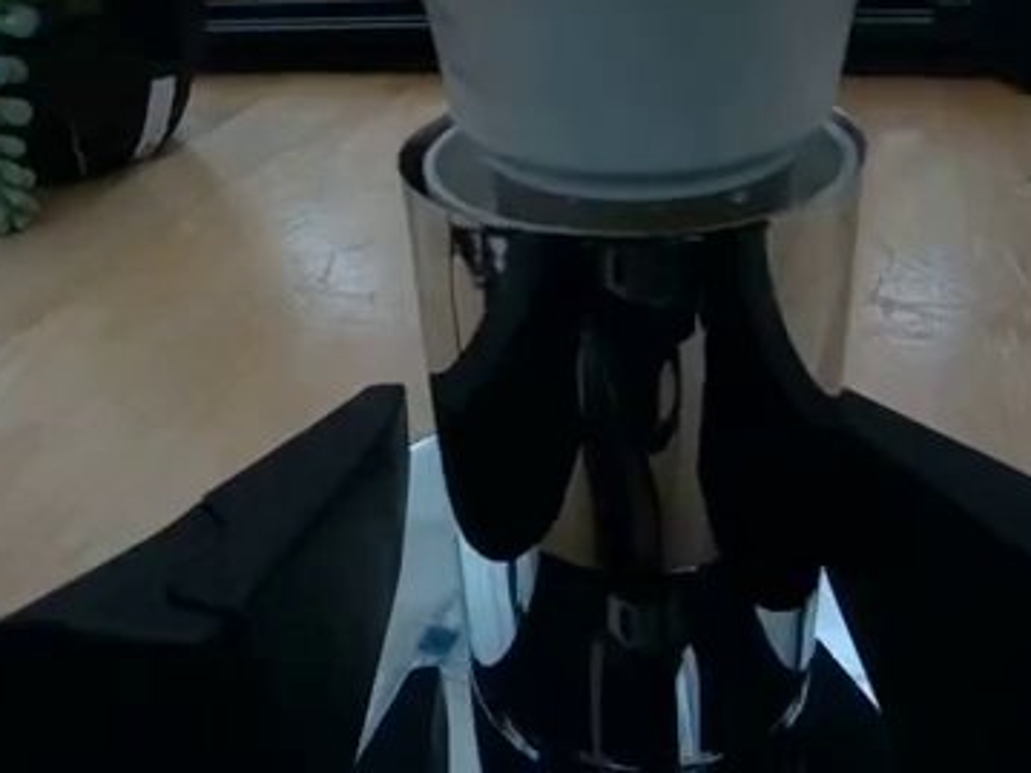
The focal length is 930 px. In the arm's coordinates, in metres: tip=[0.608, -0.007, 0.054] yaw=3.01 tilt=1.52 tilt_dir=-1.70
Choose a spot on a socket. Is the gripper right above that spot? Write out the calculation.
Socket: at (630, 429)
Spot straight below the gripper: (609, 676)
Gap right in the picture ≈ 0.001 m
Gap up in the picture ≈ -0.025 m (measured parallel to the ground, though from here the point appears above the landing spot)
Picture right, in the arm's axes = (cos(yaw), sin(yaw)) = (cos(3.01), sin(3.01)) = (-0.991, 0.131)
Picture up, in the arm's axes = (-sin(yaw), cos(yaw)) = (-0.131, -0.991)
Move = gap right * picture right + gap up * picture up = 0.001 * (-0.991, 0.131) + (-0.025) * (-0.131, -0.991) = (0.002, 0.025) m
Target = tip + move = (0.608, -0.007) + (0.002, 0.025) = (0.610, 0.018) m
Distance to move = sqrt(0.002^2 + 0.025^2) = 0.025 m
Lined up (within 0.02 m)? 0.025 >= 0.02, so no
